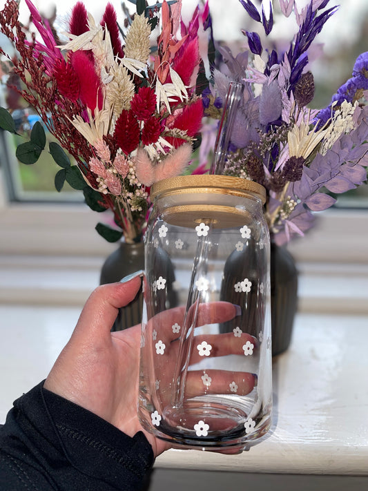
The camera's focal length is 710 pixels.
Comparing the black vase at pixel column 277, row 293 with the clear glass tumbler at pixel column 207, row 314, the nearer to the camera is the clear glass tumbler.
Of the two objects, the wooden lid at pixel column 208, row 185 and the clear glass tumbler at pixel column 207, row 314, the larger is the clear glass tumbler.
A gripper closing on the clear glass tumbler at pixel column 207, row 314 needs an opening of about 76 mm.
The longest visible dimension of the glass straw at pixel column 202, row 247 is 197 mm.
